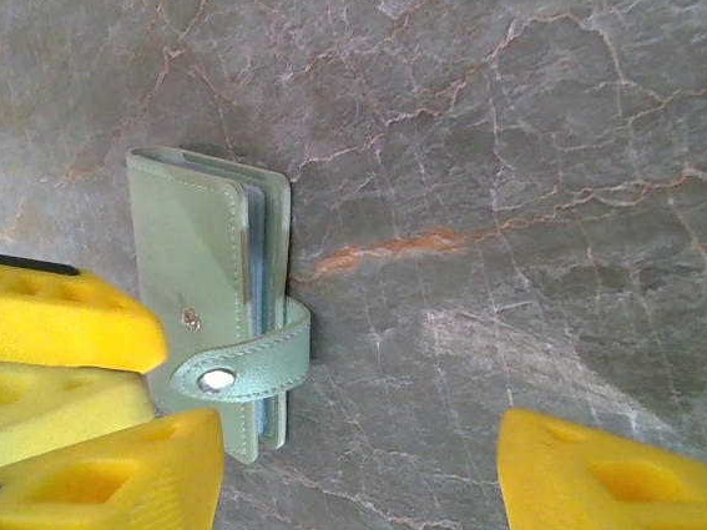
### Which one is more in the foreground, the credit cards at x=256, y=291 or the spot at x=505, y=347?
the spot at x=505, y=347

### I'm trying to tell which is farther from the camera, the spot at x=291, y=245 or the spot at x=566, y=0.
the spot at x=291, y=245

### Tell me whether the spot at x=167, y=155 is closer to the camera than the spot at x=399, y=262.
no

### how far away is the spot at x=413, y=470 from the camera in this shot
roughly 0.147 m

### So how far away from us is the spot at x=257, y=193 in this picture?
roughly 0.148 m

